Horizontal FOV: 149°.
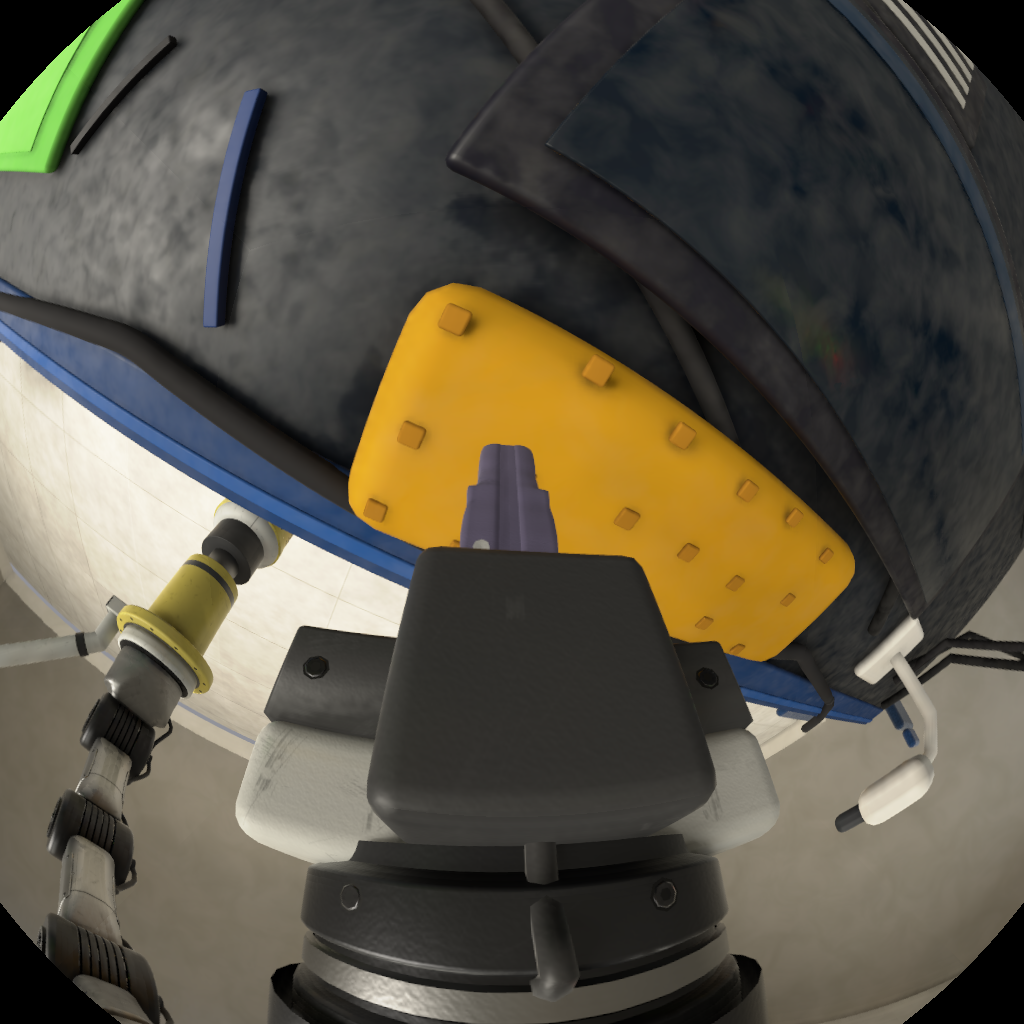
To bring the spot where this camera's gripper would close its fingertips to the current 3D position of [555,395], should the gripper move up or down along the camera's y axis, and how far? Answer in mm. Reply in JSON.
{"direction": "up", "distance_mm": 48}

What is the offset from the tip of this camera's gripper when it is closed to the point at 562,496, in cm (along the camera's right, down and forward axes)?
(3.7, 1.1, 9.5)

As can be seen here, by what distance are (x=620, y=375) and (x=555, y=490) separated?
3.47 inches

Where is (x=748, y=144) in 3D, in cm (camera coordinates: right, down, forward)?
(15.6, -24.3, 13.8)

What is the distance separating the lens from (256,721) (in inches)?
91.04

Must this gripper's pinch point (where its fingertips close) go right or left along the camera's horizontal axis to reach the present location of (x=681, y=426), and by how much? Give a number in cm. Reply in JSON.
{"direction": "right", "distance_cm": 11.3}

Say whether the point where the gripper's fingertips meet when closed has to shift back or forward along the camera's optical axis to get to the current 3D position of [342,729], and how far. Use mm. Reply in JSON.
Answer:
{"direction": "back", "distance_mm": 121}

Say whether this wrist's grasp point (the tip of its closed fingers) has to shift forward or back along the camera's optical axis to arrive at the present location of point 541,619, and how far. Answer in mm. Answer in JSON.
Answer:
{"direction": "back", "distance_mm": 126}

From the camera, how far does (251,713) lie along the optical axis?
223.6cm

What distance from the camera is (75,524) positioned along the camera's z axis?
4.192ft

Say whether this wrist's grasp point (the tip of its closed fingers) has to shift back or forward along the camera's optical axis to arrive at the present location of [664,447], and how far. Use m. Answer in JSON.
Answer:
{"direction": "forward", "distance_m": 0.077}

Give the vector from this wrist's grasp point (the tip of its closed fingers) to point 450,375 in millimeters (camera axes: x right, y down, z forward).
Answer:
(-33, -59, 49)

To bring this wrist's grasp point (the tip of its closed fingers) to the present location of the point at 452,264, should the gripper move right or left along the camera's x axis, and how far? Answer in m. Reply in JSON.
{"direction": "left", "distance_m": 0.041}

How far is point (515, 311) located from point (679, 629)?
318 mm

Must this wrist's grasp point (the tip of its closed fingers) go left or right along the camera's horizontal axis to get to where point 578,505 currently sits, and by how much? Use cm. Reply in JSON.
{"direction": "right", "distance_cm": 4.9}

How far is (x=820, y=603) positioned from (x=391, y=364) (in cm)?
49.5

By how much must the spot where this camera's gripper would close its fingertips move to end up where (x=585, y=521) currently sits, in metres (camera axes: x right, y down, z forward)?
(0.055, 0.028, 0.107)

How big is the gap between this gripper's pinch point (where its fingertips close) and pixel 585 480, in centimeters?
10.3

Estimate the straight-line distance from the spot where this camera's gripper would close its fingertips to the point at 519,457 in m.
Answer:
0.02

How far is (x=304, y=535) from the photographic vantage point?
0.35 metres
